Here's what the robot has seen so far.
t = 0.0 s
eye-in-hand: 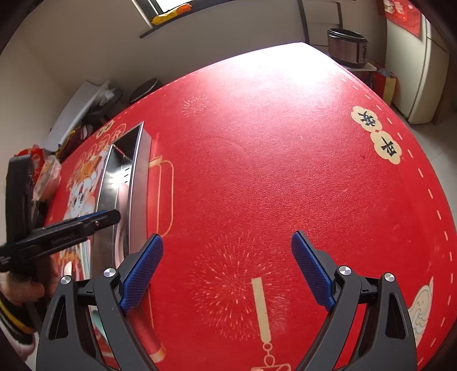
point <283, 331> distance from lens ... 0.119m
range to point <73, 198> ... 0.366m
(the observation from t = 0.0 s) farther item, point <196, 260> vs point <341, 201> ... point <196, 260>
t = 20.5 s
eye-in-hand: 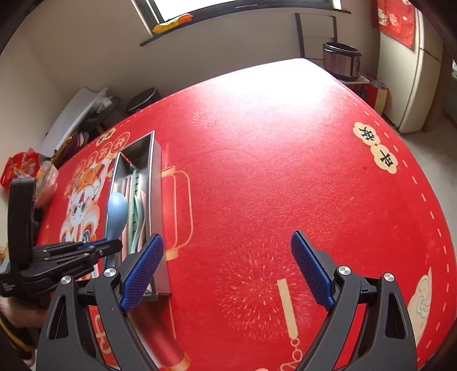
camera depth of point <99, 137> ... 0.509m
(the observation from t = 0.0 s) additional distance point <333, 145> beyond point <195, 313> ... 0.034m
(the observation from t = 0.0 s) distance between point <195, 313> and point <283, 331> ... 0.094m
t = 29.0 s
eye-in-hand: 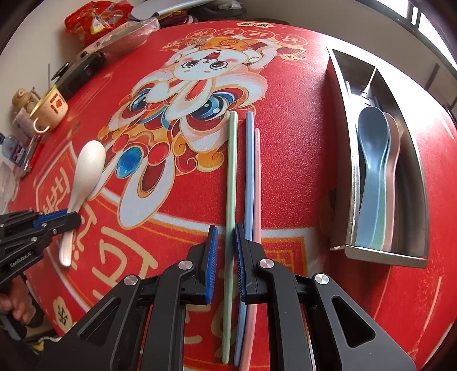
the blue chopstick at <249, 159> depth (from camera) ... 0.144m
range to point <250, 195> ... 0.133m
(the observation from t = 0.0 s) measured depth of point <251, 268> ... 0.160m
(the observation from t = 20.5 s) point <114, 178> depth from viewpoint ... 0.271m
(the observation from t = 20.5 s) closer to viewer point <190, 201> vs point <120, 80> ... point <190, 201>
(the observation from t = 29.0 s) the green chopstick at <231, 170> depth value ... 0.142m
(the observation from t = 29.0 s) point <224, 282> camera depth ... 0.114m
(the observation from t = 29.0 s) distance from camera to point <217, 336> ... 0.097m
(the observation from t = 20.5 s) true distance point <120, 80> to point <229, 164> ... 1.209m
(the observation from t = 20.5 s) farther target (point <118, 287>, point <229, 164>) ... point <229, 164>
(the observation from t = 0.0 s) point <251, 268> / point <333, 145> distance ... 0.175m
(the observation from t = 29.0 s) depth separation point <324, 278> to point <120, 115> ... 0.146m
